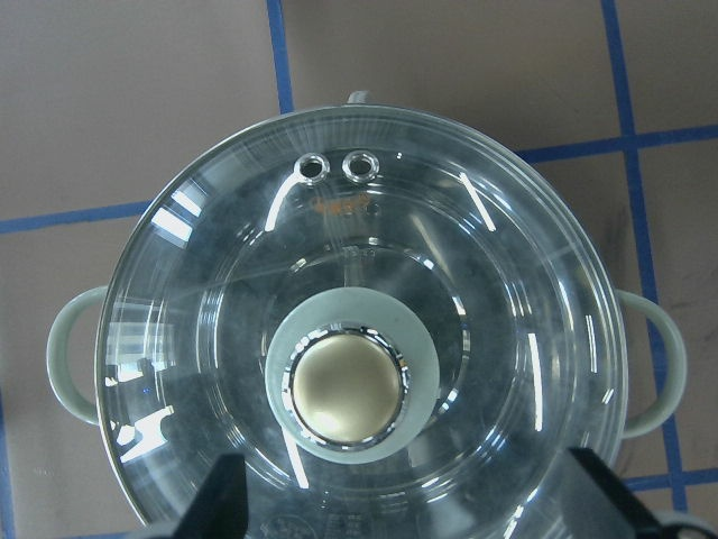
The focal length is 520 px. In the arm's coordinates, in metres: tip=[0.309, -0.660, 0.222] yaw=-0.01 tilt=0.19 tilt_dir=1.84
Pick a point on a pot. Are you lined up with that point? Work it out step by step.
Pot: at (360, 302)
Going straight down, the gripper lands at: (399, 435)
Gap right in the picture ~ -0.013 m
Gap up in the picture ~ 0.050 m
Picture right, in the arm's axes = (cos(yaw), sin(yaw)) = (cos(-0.01), sin(-0.01)) = (1.000, -0.010)
Picture up, in the arm's axes = (-sin(yaw), cos(yaw)) = (0.010, 1.000)
Move = gap right * picture right + gap up * picture up = -0.013 * (1.000, -0.010) + 0.050 * (0.010, 1.000) = (-0.012, 0.050) m
New position = tip + move = (0.309, -0.660) + (-0.012, 0.050) = (0.297, -0.610) m
Distance to move = sqrt((-0.012)**2 + 0.050**2) = 0.051 m
Lined up (within 0.02 m)? 0.051 >= 0.02, so no
